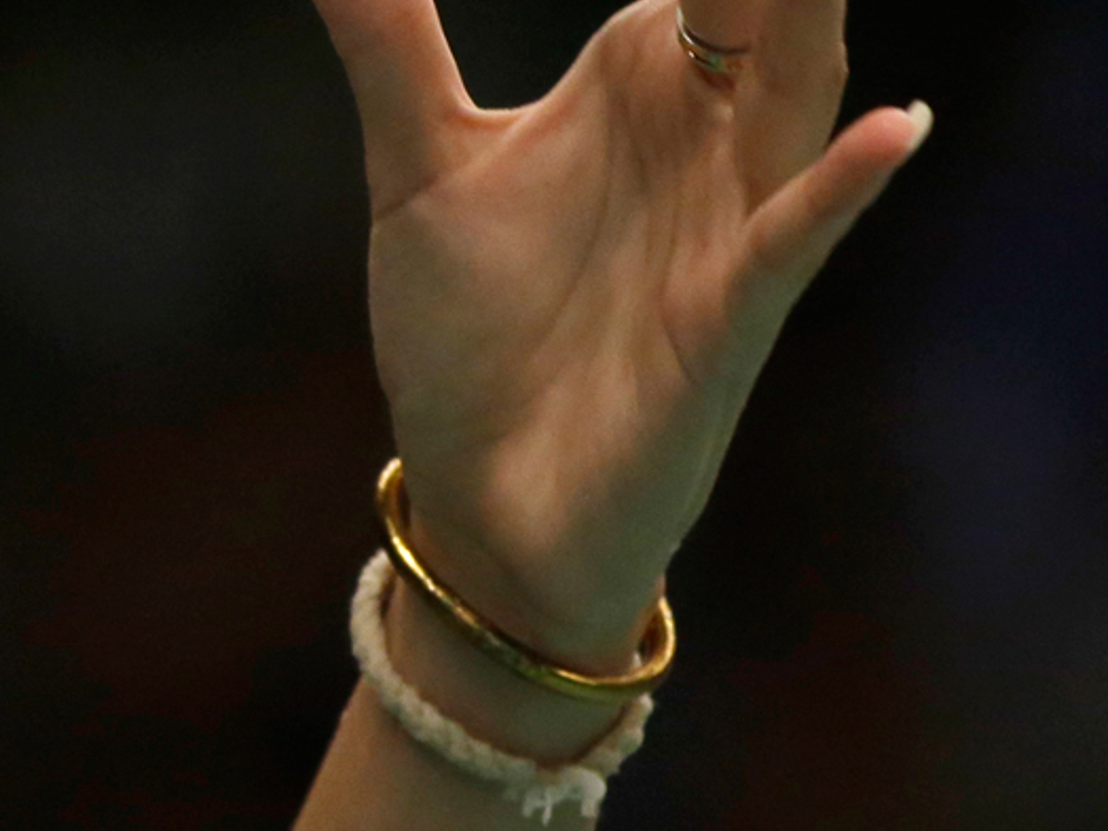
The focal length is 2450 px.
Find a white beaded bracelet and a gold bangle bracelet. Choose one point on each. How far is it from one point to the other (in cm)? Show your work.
White beaded bracelet: at (459, 741), depth ≈ 36.0 cm
Gold bangle bracelet: at (508, 648), depth ≈ 36.0 cm
Difference in the image plane ≈ 1.5 cm
Depth difference = 36.0 − 36.0 = 0.0 cm
Straight-line distance = √(difference in the image plane² + depth difference²) = √(1.5² + 0.0²) = 1.5 cm
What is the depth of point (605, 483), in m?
0.35
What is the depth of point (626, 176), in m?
0.37
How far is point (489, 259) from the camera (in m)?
0.37
